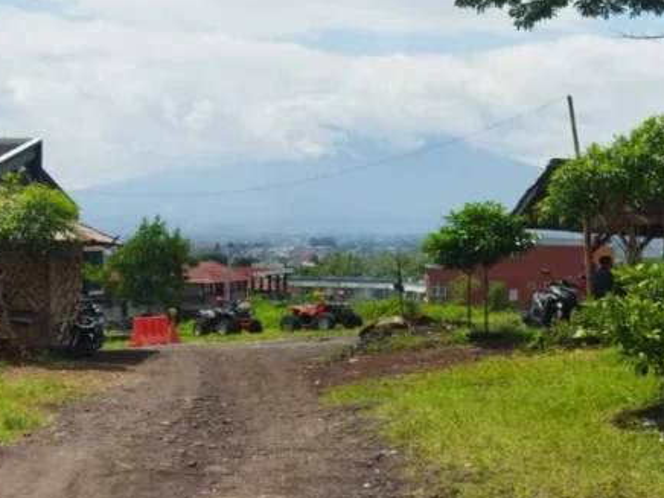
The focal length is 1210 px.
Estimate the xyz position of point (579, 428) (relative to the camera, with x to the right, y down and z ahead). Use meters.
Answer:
(2.41, 1.75, 11.75)

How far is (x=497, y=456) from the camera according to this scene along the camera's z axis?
10.7m

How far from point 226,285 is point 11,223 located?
51776mm

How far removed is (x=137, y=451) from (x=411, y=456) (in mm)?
2954

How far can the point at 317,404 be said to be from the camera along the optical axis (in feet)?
53.7

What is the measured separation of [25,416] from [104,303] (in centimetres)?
3939

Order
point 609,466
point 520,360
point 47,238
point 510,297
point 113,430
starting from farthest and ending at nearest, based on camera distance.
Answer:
point 510,297 > point 47,238 > point 520,360 > point 113,430 > point 609,466

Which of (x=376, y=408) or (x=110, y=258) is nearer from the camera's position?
(x=376, y=408)

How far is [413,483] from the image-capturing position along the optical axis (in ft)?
33.0

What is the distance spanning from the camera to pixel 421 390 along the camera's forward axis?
16.2 m

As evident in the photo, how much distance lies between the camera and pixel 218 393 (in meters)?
18.1

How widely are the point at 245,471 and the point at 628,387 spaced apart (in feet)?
16.4

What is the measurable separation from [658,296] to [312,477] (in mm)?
4048

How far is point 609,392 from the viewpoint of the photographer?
1364cm

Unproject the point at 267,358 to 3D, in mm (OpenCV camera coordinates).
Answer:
(-1289, 2187, 24017)

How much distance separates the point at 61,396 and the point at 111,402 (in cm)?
88

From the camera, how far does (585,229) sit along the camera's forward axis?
74.3 ft

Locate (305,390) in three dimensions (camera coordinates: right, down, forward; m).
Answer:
(-0.40, 2.14, 18.22)

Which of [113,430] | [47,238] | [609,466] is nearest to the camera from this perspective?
[609,466]

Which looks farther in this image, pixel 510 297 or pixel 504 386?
pixel 510 297

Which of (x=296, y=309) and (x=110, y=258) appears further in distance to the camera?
(x=110, y=258)

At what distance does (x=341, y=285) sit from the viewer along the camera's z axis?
74.5 meters

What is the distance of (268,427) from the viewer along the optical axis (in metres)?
14.3
